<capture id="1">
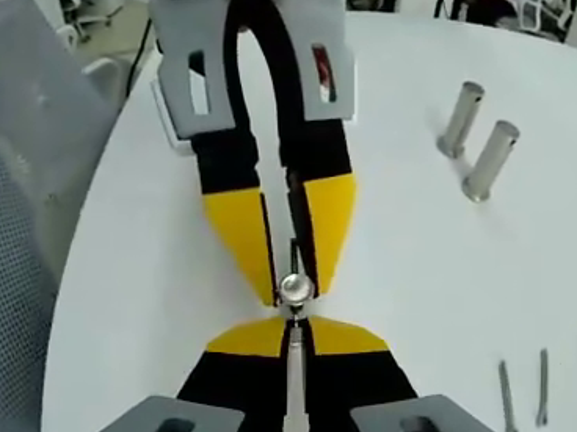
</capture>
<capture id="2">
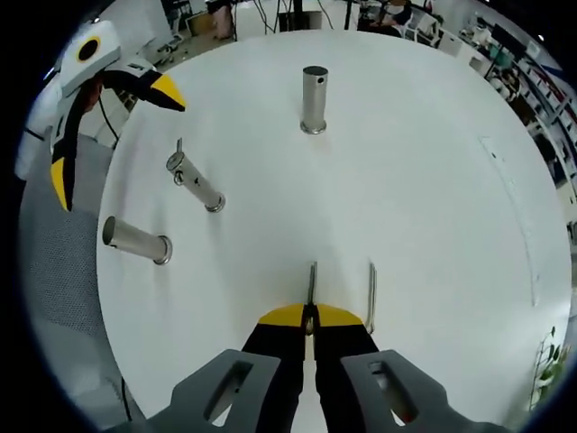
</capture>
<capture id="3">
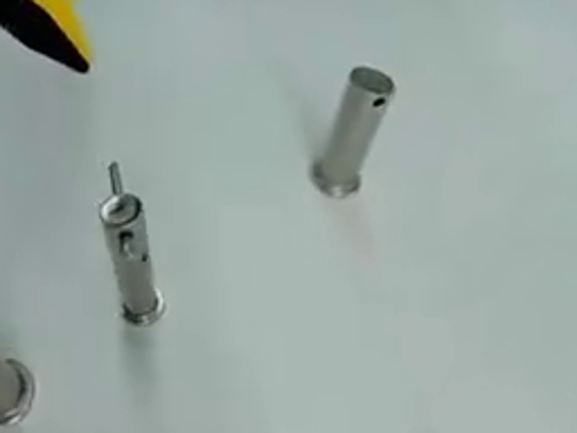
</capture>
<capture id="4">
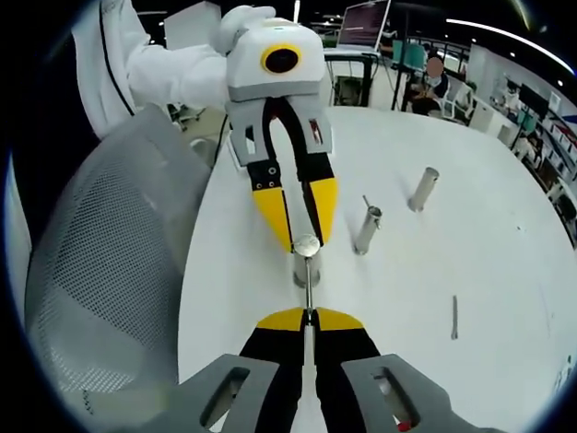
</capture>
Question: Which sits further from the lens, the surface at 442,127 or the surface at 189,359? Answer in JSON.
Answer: {"answer": "surface at 442,127"}

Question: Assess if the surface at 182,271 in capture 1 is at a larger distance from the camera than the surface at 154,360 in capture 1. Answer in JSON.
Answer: {"answer": true}

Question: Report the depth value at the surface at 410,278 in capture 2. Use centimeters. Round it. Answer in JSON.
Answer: {"answer_cm": 12}

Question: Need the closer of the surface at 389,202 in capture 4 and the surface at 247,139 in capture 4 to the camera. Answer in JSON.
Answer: {"answer": "surface at 247,139 in capture 4"}

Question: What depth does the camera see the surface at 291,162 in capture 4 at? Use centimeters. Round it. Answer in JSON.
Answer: {"answer_cm": 31}

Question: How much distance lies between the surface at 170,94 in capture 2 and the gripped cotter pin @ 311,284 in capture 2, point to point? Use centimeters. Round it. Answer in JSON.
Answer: {"answer_cm": 21}

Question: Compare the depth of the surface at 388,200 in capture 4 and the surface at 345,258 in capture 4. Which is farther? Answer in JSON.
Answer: {"answer": "surface at 388,200 in capture 4"}

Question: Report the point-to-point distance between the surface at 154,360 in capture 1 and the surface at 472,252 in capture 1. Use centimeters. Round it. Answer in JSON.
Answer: {"answer_cm": 21}

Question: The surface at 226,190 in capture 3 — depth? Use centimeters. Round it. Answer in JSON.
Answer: {"answer_cm": 23}

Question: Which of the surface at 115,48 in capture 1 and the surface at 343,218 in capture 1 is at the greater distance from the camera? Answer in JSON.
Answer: {"answer": "surface at 115,48 in capture 1"}

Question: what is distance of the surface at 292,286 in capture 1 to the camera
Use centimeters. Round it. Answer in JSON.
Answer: {"answer_cm": 12}

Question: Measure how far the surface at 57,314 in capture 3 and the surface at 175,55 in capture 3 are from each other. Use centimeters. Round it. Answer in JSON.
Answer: {"answer_cm": 19}

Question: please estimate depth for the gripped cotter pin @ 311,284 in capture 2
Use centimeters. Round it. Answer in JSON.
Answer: {"answer_cm": 13}

